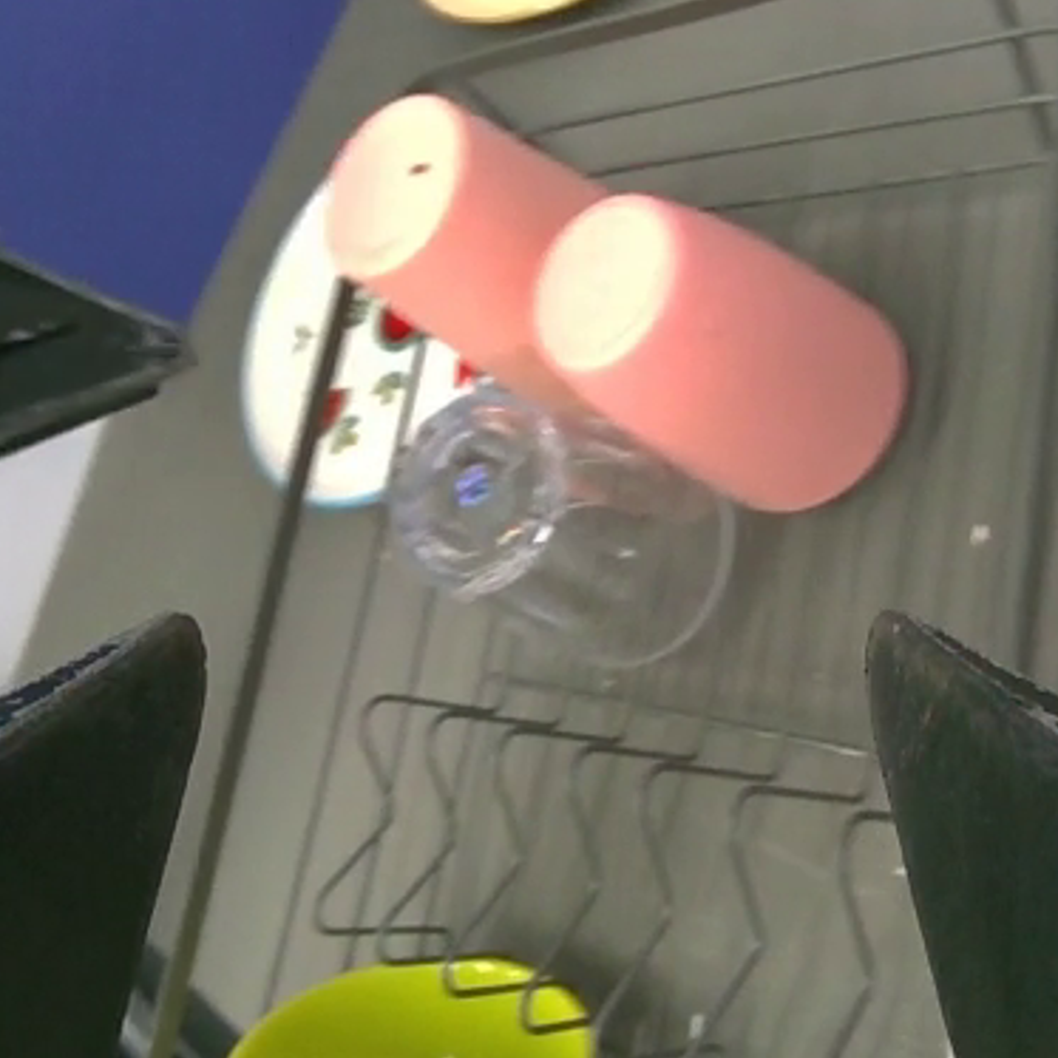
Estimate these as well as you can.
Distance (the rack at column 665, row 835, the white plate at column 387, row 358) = 27.6 centimeters
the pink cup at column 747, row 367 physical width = 6.7 centimeters
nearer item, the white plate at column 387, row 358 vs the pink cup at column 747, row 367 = the pink cup
